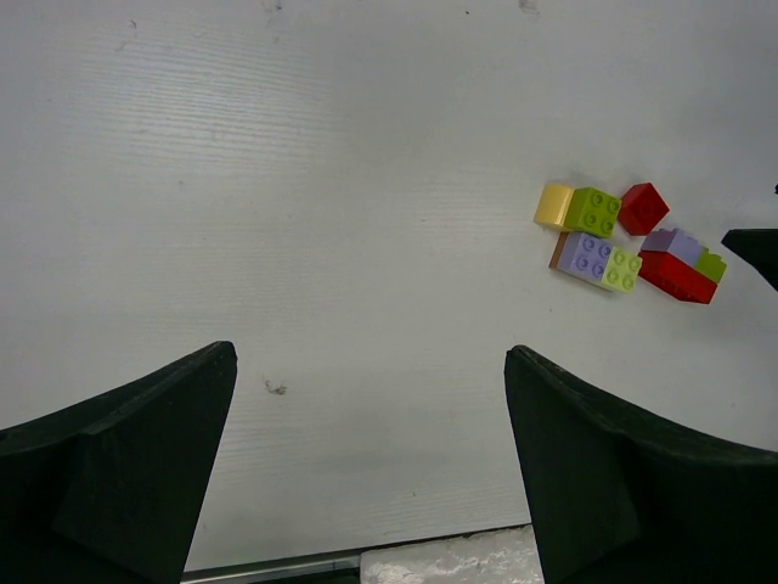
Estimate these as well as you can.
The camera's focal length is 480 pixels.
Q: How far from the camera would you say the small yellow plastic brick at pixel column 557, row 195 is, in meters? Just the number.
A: 0.378
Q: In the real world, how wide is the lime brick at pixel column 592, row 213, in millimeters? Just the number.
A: 37
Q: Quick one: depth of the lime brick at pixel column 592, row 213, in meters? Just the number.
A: 0.357
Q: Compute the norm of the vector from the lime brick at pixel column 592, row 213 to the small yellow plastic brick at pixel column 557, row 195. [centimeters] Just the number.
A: 3.4
